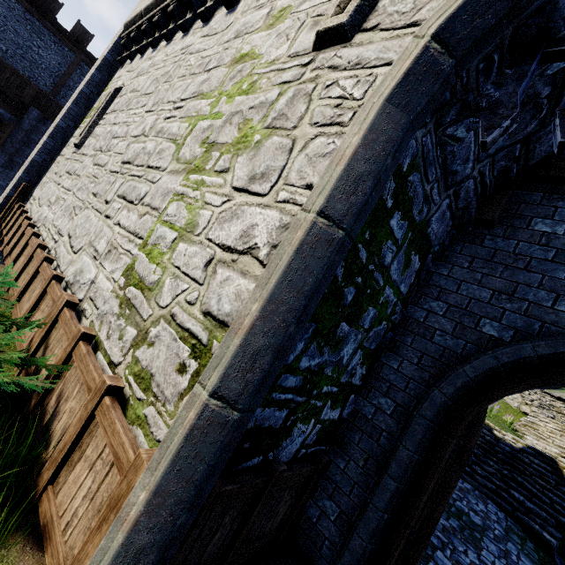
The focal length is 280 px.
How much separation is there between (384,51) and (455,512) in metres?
9.34

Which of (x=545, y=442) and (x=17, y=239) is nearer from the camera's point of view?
(x=17, y=239)

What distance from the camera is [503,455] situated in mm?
10250

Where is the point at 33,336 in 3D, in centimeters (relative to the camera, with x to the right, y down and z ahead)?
(-334, 73, 380)

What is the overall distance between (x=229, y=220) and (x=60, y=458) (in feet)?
8.29

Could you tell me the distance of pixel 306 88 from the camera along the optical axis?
297 cm

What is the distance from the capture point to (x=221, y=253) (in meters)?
2.65

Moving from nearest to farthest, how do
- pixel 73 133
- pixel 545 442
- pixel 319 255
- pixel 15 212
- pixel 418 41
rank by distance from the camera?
1. pixel 319 255
2. pixel 418 41
3. pixel 15 212
4. pixel 73 133
5. pixel 545 442

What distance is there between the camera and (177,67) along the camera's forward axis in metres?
6.17

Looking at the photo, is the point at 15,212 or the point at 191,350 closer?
the point at 191,350

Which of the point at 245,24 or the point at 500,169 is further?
the point at 245,24

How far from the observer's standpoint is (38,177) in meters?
10.1

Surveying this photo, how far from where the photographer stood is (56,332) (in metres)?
3.63

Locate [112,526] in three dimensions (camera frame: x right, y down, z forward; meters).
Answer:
(-1.06, 1.52, 1.76)

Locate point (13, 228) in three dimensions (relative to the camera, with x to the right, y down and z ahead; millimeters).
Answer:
(-7806, -1577, 8203)

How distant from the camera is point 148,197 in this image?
13.7 ft

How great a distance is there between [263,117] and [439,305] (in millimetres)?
3251

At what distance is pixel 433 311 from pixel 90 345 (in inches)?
168

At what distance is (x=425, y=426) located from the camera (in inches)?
124

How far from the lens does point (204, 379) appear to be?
1.84m

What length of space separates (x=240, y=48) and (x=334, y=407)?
218 inches

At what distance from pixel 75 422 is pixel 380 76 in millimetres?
3997

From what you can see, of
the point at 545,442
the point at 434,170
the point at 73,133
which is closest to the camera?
the point at 434,170
